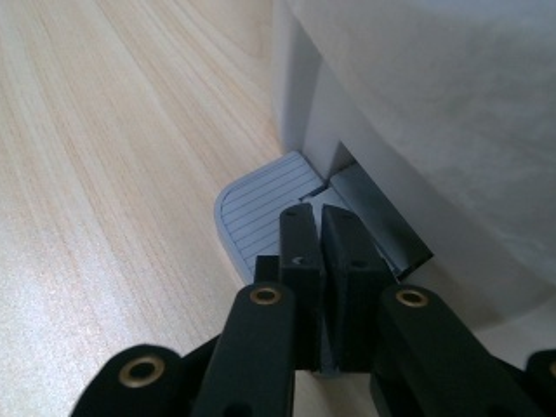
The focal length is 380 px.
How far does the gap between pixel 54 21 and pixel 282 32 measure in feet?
0.402

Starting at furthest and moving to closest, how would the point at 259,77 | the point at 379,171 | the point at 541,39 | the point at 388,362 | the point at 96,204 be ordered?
1. the point at 259,77
2. the point at 96,204
3. the point at 379,171
4. the point at 388,362
5. the point at 541,39

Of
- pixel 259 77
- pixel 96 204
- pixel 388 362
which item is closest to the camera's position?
pixel 388 362

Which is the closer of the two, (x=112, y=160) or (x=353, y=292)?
(x=353, y=292)

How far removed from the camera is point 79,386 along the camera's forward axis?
10.1cm

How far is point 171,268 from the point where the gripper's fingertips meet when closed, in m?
0.045

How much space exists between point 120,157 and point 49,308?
2.17 inches

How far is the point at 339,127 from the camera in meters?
0.101

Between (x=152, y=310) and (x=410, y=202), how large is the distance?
0.079 meters

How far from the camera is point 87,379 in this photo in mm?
102

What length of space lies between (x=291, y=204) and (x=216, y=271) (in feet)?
0.112

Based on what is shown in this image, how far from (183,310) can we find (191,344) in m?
0.011

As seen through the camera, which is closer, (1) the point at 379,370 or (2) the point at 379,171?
(1) the point at 379,370

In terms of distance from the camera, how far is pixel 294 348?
0.057 m

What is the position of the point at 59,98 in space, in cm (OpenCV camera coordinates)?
(-8.4, -4.3, 14.5)

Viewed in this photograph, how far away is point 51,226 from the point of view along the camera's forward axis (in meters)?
0.121

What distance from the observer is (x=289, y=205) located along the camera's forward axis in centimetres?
10.6

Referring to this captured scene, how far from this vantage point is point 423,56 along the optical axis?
3.6 cm

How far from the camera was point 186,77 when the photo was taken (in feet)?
0.513

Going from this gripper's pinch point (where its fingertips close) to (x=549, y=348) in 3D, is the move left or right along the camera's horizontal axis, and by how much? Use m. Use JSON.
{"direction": "right", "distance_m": 0.037}

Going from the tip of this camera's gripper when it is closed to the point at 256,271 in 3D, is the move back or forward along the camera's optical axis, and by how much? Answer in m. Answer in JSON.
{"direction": "back", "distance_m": 0.028}

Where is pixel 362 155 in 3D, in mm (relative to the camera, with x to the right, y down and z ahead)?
(21, -13, 94)

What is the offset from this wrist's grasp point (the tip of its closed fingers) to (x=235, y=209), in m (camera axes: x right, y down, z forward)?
(-0.022, -0.006, 0.006)

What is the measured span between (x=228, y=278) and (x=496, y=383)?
0.274 ft

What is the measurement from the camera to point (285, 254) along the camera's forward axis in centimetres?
7.7

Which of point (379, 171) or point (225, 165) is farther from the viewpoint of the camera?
point (225, 165)

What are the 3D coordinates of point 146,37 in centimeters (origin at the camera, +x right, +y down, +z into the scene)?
(-5.8, -7.5, 16.5)
